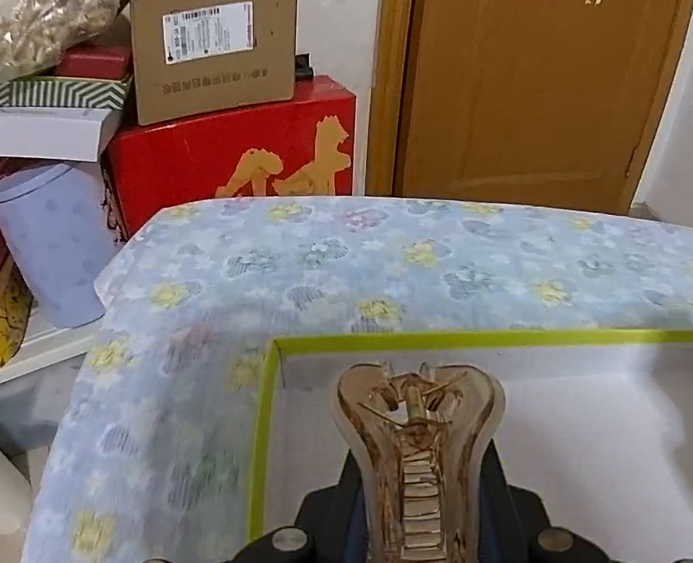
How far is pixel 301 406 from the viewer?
0.211m

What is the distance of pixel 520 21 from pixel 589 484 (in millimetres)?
992

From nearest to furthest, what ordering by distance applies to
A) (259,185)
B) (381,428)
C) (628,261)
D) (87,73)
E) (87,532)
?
(381,428)
(87,532)
(628,261)
(87,73)
(259,185)

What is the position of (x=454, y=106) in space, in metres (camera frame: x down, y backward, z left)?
(-0.409, -0.977, -0.235)

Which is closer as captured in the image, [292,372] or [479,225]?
[292,372]

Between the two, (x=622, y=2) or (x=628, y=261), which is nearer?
(x=628, y=261)

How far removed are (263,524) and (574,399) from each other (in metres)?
0.167

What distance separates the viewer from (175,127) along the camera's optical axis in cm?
62.7

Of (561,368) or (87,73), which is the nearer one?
(561,368)

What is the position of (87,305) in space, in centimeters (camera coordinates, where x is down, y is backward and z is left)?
(2.6, -62.5, 40.5)

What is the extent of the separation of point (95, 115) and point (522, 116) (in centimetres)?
94.0

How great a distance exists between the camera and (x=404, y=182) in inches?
42.67

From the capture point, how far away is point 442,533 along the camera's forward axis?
0.084 metres

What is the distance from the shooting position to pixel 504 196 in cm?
117.1

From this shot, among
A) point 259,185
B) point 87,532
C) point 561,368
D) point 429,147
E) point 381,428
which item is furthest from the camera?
point 429,147

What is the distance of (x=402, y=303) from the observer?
10.77 inches

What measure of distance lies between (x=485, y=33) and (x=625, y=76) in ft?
1.578

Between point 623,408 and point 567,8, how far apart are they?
101.2cm

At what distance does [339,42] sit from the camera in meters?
0.837

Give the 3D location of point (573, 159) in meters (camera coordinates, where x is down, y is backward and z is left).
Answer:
(-0.364, -1.144, -0.625)

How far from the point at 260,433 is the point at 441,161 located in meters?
1.003

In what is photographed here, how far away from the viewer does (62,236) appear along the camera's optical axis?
567 mm

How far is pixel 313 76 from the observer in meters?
0.798
